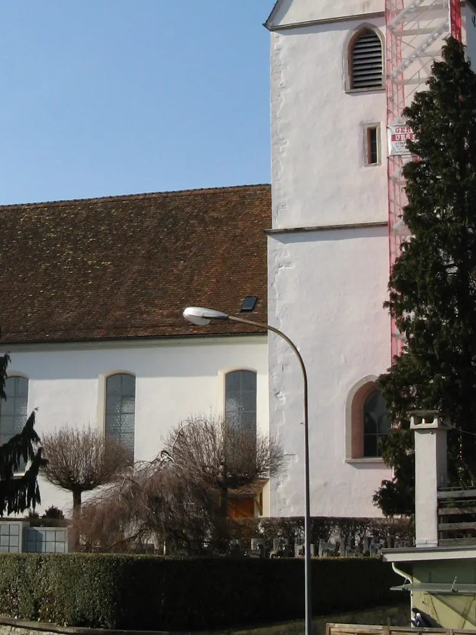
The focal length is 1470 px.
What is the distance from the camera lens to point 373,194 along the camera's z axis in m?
33.2

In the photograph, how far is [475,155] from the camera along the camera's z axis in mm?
27609

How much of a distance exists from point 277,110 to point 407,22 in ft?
12.5

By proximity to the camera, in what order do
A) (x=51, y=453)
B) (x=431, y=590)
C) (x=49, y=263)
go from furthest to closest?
(x=49, y=263), (x=51, y=453), (x=431, y=590)

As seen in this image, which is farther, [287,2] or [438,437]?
[287,2]

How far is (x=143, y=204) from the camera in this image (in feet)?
136

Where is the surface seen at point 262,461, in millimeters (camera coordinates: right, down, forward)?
(524, 3118, 32015)

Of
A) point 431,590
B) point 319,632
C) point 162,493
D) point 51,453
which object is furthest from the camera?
point 51,453

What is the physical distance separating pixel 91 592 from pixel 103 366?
1499 centimetres

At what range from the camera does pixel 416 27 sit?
108 feet

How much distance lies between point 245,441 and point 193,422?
129 centimetres

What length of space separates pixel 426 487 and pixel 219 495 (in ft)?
35.5

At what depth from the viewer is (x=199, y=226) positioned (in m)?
39.4

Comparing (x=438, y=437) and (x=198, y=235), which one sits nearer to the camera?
(x=438, y=437)

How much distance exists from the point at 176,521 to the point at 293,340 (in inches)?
266

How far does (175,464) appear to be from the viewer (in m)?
30.4

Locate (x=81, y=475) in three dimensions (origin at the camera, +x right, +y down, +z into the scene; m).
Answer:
(-3.58, 3.60, 33.68)

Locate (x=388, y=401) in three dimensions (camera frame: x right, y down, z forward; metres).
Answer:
(2.83, 1.57, 27.81)

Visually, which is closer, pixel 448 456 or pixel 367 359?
pixel 448 456

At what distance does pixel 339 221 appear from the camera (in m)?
33.4

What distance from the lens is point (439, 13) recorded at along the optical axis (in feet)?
107

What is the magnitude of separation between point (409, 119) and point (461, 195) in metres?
3.00

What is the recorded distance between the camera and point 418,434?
20.2m
